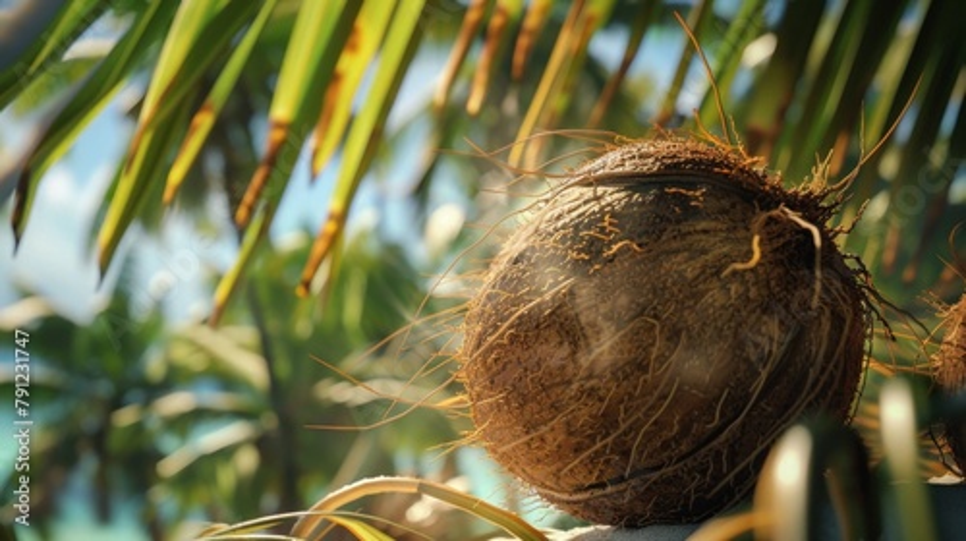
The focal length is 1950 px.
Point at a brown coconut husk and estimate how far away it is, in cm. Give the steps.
Location: (661, 333)
Endpoints: (495, 456), (835, 205)
Size in pixels = sqrt((835 - 495)**2 + (456 - 205)**2) = 423 px
Real size ~ 13.3 cm
Depth = focal length * real size / size in pixels = 1950 * 13.3 / 423 = 61.3 cm
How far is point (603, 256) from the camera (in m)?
0.611
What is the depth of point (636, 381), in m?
0.604
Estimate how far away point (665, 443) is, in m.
0.611
